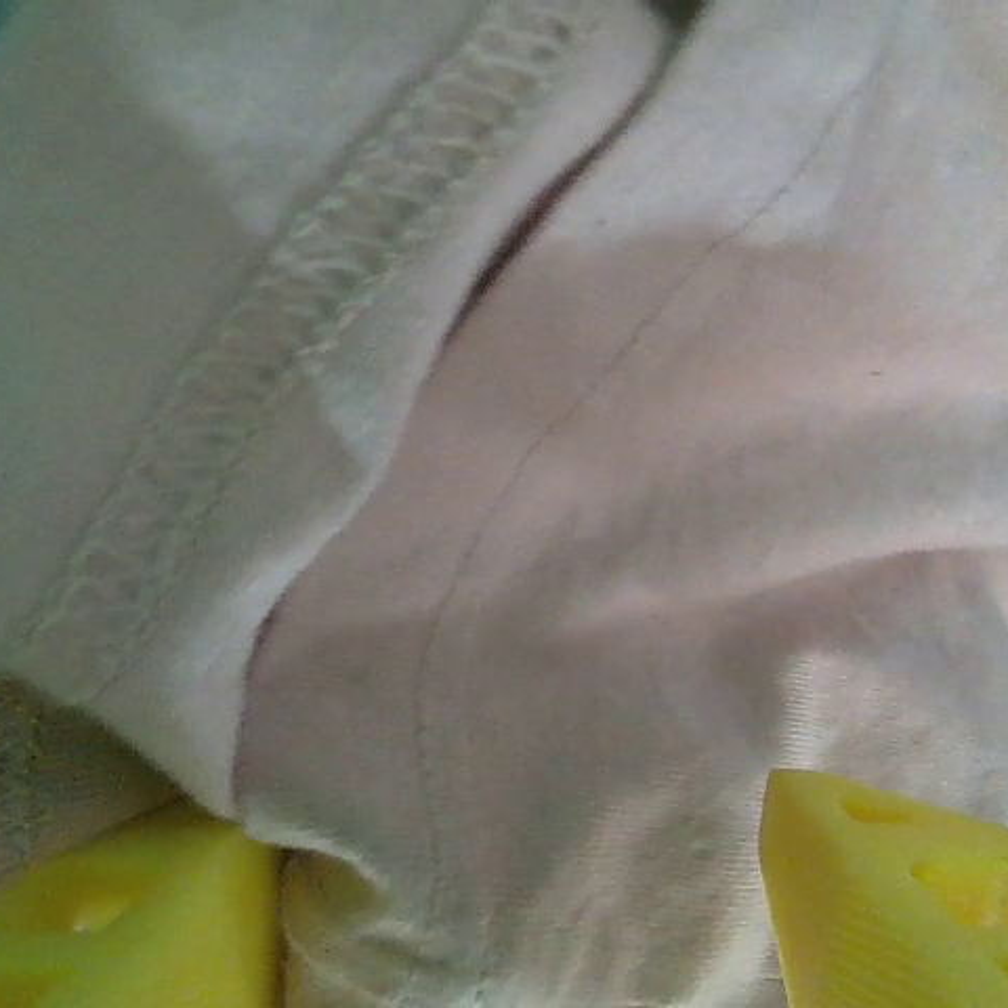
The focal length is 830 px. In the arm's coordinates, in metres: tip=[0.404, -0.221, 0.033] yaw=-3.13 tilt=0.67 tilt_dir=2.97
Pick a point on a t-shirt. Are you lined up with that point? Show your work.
T-shirt: pixel (679, 526)
Spot straight below the gripper: (532, 815)
Offset right in the picture ≈ 0.027 m
Offset up in the picture ≈ 0.025 m
Picture right, in the arm's axes = (cos(yaw), sin(yaw)) = (cos(-3.13), sin(-3.13)) = (-1.000, -0.012)
Picture up, in the arm's axes = (-sin(yaw), cos(yaw)) = (0.012, -1.000)
Move = offset right × picture right + offset up × picture up = 0.027 × (-1.000, -0.012) + 0.025 × (0.012, -1.000) = (-0.027, -0.025) m
Target = tip + move = (0.404, -0.221) + (-0.027, -0.025) = (0.377, -0.246) m
Length of the move = √((-0.027)² + (-0.025)²) = 0.037 m
Lined up (within 0.02 m)? 0.037 ≥ 0.02, so no
